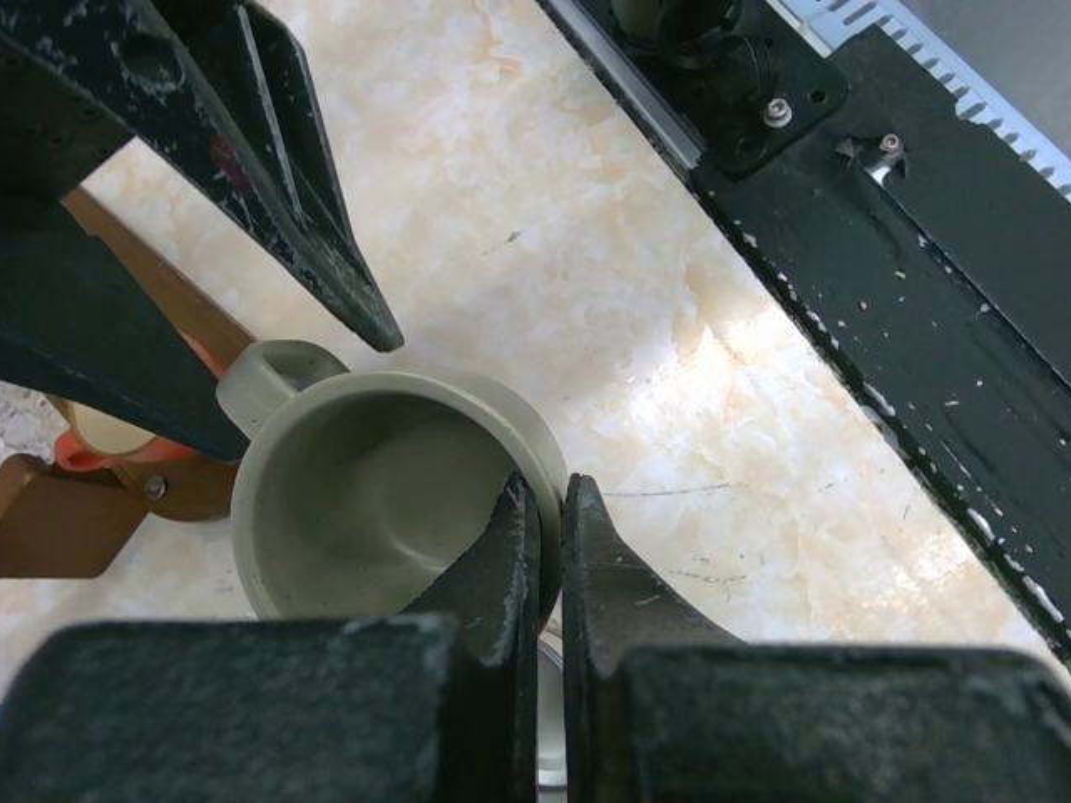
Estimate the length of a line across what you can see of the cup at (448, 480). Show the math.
Real span ≈ 6.5 cm
Opposite edges: (236, 479), (564, 481)
Apparent span = sqrt((564 - 236)^2 + (481 - 479)^2) = 328 px
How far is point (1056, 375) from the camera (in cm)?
29.2
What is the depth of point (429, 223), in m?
0.39
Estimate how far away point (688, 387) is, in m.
0.34
